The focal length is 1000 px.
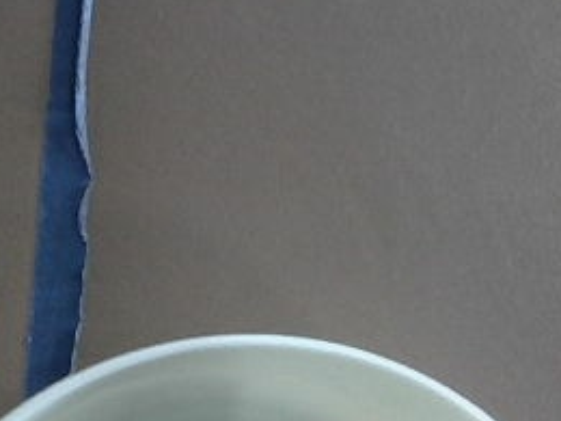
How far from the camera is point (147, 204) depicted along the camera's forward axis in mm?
196

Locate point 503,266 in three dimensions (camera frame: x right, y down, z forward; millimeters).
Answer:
(45, 11, 210)

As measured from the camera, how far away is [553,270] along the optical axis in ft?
0.70

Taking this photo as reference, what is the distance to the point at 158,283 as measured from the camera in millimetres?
196

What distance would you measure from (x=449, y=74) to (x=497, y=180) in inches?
0.93

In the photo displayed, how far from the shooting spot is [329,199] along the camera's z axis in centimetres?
20.3

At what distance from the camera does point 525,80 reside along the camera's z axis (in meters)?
0.21

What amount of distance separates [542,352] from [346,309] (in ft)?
0.14

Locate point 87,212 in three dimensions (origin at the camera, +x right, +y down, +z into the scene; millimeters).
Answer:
(-38, 0, 193)

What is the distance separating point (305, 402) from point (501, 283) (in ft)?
0.16

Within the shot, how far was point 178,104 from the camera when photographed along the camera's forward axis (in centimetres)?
19.7

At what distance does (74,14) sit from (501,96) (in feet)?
0.29

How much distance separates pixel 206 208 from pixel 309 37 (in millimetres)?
40

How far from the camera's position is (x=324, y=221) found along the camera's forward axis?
0.20m

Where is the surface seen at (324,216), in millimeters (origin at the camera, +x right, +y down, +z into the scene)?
(9, 1, 203)

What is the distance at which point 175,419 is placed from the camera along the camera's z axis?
0.19 meters

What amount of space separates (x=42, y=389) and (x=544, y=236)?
0.11m

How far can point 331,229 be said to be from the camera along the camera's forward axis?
203 millimetres
